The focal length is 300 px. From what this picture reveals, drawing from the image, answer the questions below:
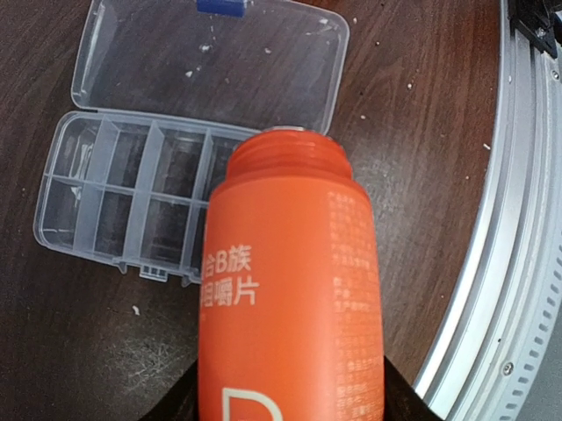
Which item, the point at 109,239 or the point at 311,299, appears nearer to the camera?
the point at 311,299

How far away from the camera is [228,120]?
13.7 cm

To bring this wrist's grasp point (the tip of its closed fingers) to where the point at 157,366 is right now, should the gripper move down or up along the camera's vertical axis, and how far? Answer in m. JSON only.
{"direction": "down", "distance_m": 0.019}

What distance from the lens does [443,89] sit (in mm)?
161

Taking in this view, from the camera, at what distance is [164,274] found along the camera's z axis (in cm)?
12.5

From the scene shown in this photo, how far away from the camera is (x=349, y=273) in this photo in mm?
69

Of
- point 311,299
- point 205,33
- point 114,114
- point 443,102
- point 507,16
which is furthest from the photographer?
point 507,16

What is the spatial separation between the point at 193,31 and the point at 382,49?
0.113m

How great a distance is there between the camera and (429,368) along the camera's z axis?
5.72 inches

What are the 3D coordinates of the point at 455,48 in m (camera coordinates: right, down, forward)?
(0.122, -0.125, 0.168)

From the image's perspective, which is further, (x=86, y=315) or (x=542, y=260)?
(x=542, y=260)

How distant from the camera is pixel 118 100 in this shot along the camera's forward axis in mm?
128

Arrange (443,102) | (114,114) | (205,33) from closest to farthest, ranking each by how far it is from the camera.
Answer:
(114,114) < (205,33) < (443,102)

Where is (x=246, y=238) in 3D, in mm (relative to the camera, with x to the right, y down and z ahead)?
(-10, 4, 70)

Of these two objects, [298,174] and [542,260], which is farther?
[542,260]

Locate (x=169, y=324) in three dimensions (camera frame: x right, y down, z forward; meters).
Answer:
(-0.056, 0.050, 0.126)

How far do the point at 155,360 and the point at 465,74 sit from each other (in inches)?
10.25

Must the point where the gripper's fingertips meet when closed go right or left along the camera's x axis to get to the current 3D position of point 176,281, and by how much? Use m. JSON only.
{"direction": "left", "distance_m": 0.053}

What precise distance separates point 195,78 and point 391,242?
13.2 centimetres

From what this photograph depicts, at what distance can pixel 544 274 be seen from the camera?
0.165m

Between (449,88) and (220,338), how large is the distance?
19.4 centimetres

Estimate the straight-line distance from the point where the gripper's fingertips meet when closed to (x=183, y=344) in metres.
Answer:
0.061

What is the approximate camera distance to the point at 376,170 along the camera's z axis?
14.8cm

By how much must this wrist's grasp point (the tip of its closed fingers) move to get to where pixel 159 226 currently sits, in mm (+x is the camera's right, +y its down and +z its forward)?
(-60, -50, 33)

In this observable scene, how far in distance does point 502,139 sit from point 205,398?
0.227 meters

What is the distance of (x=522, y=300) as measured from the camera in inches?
6.26

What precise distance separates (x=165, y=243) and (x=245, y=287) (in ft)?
0.253
